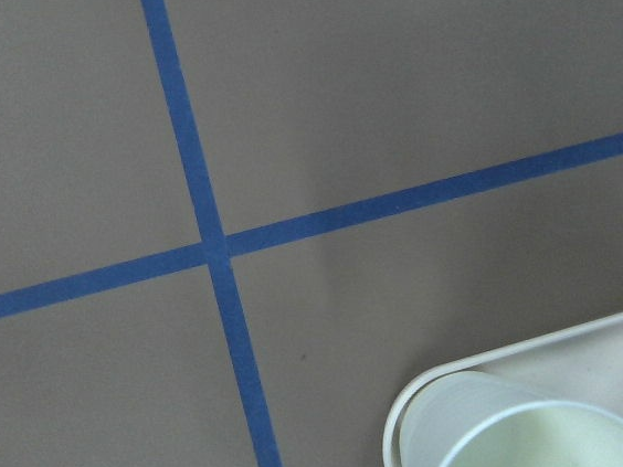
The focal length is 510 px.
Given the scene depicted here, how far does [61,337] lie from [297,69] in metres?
0.157

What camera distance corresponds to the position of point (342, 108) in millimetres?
231

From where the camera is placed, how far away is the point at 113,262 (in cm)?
22.6

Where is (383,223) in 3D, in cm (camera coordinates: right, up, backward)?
(3.2, 0.4, -22.9)

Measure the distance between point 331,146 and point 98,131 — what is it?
0.338ft

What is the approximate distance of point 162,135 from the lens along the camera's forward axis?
0.229 m

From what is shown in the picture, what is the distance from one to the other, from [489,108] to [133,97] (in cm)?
16.1

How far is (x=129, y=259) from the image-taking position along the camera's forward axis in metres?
0.226

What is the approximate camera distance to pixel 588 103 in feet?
0.764

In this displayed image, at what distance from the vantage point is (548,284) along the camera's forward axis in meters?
0.229

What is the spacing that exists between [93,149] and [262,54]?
8.6 centimetres

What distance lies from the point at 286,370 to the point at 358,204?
7.9 centimetres

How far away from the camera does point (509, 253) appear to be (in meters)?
0.229

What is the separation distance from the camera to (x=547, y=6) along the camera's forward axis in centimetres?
23.4

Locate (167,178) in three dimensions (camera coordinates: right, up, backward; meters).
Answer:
(-0.064, 0.024, -0.228)

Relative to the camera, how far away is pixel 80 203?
0.227m

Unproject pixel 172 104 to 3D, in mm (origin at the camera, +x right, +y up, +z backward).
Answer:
(-62, 58, -229)

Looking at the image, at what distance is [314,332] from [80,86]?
15.0 cm
